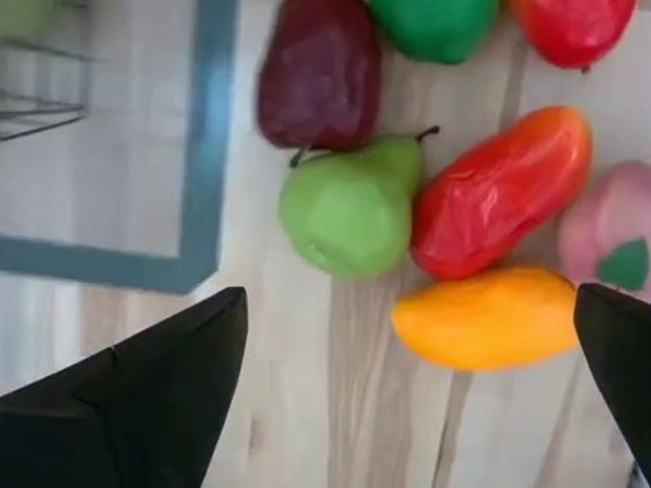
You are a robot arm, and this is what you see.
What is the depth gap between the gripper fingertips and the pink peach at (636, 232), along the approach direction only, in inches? Close to 4.9 in.
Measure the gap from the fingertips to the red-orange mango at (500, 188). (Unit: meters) 0.147 m away.
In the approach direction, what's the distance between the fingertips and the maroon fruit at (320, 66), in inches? 5.8 in from the fingertips.
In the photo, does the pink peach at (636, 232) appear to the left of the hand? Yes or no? No
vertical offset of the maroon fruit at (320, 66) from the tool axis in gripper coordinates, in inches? It's 1.9 in up.
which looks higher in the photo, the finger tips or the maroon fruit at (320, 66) In the photo, the maroon fruit at (320, 66) appears higher than the finger tips.
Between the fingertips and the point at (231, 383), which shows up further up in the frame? In the frame, the fingertips appear further up.
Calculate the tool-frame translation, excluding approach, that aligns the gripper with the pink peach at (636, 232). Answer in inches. Move 4.8 in right and 1.1 in down.
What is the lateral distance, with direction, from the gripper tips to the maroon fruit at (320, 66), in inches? My estimate is 1.3 in left.
